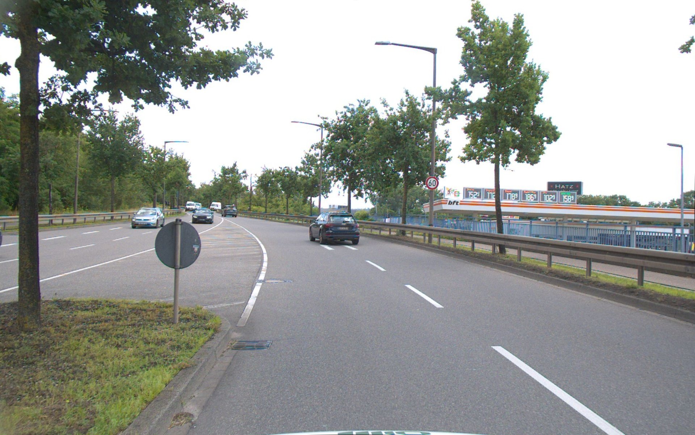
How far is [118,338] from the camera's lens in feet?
22.2

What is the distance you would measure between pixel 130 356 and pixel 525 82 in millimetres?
16563

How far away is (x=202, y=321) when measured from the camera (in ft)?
25.8

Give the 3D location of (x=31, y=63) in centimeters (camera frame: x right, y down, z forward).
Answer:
(-372, -166, 677)

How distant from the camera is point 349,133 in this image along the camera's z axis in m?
43.8

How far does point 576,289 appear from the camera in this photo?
11971 millimetres

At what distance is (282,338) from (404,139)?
2408cm

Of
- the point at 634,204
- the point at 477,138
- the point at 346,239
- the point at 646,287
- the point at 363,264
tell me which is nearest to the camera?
the point at 646,287

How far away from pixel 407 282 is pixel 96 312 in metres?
7.01

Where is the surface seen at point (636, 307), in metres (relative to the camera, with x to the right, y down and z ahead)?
(4.67, 1.48, 9.65)

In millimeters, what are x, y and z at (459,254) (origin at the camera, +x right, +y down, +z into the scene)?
(3654, 1325, 20060)

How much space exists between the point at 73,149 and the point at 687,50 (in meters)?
40.8

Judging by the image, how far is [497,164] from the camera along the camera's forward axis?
18441 mm

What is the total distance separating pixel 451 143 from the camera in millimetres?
31010

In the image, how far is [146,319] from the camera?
8.01m

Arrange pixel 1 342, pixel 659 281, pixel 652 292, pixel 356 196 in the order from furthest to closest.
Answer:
pixel 356 196
pixel 659 281
pixel 652 292
pixel 1 342

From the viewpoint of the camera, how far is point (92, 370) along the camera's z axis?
552 cm

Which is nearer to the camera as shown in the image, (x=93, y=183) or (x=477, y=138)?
(x=477, y=138)

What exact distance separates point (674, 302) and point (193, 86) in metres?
7.92

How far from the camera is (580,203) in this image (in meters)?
50.2

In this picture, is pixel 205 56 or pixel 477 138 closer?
pixel 205 56

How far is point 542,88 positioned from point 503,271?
771 cm

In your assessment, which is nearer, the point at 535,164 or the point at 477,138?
the point at 535,164
